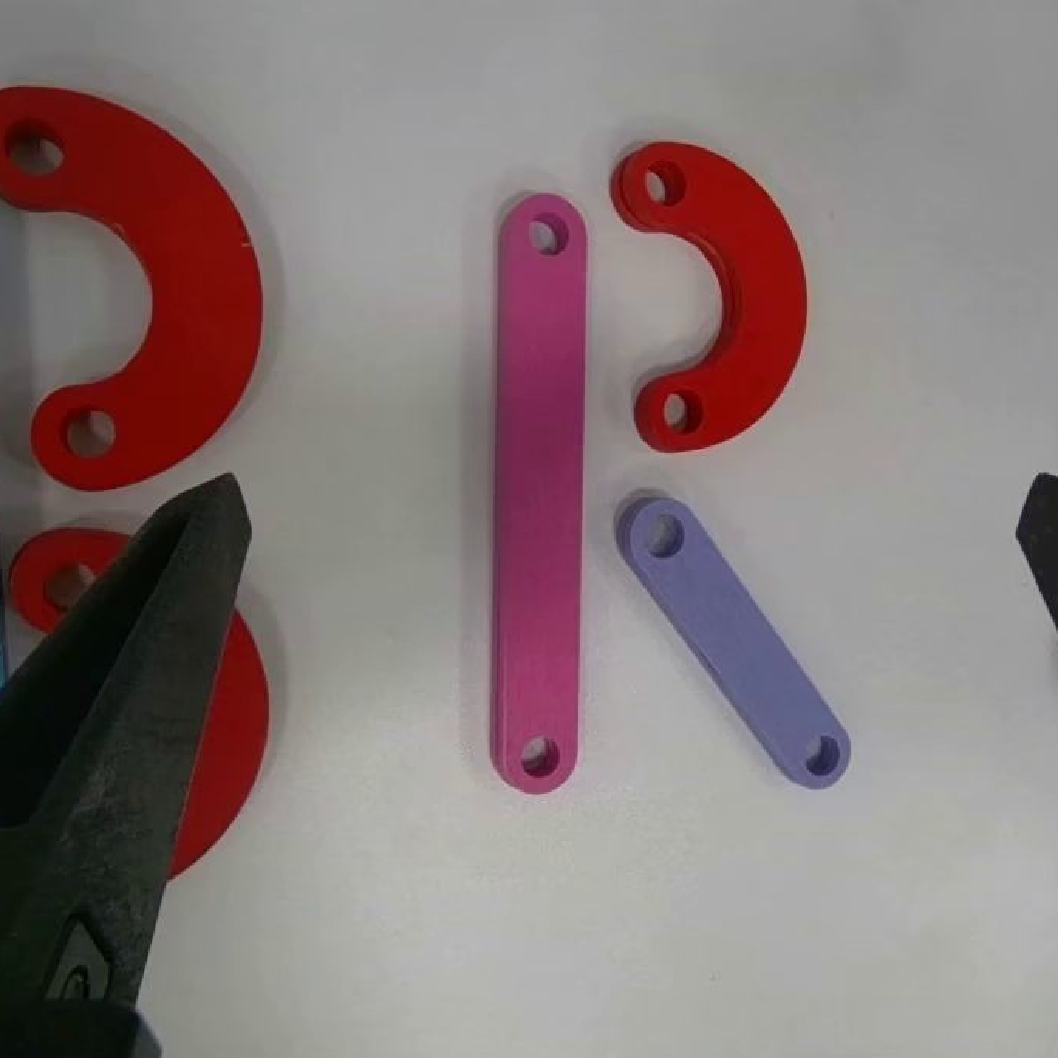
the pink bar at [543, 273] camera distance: 21 centimeters.
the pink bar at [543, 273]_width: 2 centimeters.
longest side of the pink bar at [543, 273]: 13 centimeters.
